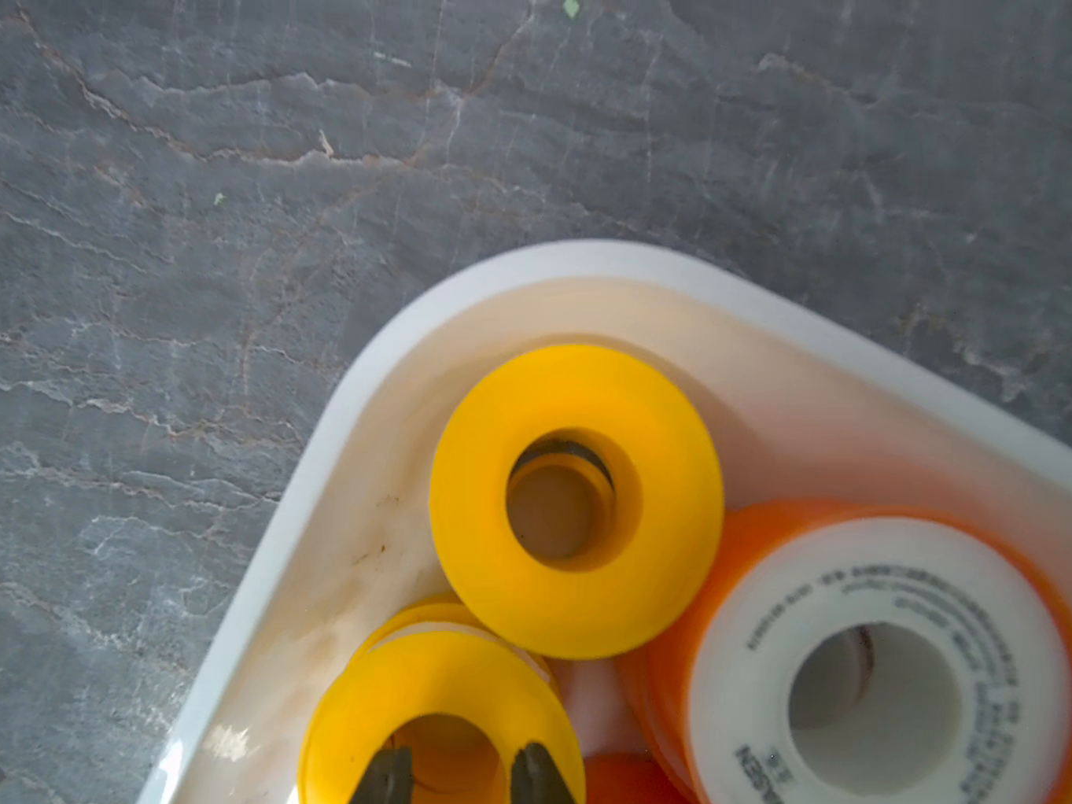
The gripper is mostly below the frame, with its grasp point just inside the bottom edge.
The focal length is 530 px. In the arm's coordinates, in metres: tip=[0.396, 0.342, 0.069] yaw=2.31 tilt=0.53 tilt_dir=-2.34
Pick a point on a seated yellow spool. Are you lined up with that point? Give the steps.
Seated yellow spool: at (342, 768)
Going straight down, the gripper lands at: (464, 743)
Gap right in the image ≈ -0.025 m
Gap up in the image ≈ -0.005 m
Image right, in the arm's axes = (cos(yaw), sin(yaw)) = (cos(2.31), sin(2.31)) = (-0.674, 0.739)
Image up, in the arm's axes = (-sin(yaw), cos(yaw)) = (-0.739, -0.674)
Move = gap right · image right + gap up · image up = -0.025 · (-0.674, 0.739) + (-0.005) · (-0.739, -0.674) = (0.021, -0.015) m
Target = tip + move = (0.396, 0.342) + (0.021, -0.015) = (0.417, 0.327) m
Distance to move = √(0.021² + (-0.015)²) = 0.026 m
Lined up (within 0.02 m)? 0.026 ≥ 0.02, so no
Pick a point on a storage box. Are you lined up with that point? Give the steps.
Storage box: at (292, 524)
Going straight down, the gripper lands at: (464, 743)
Gap right in the image ≈ -0.029 m
Gap up in the image ≈ 0.041 m
Image right, in the arm's axes = (cos(yaw), sin(yaw)) = (cos(2.31), sin(2.31)) = (-0.674, 0.739)
Image up, in the arm's axes = (-sin(yaw), cos(yaw)) = (-0.739, -0.674)
Move = gap right · image right + gap up · image up = -0.029 · (-0.674, 0.739) + 0.041 · (-0.739, -0.674) = (-0.011, -0.049) m
Target = tip + move = (0.396, 0.342) + (-0.011, -0.049) = (0.385, 0.293) m
Distance to move = √((-0.011)² + (-0.049)²) = 0.050 m
Lined up (within 0.02 m)? 0.050 ≥ 0.02, so no
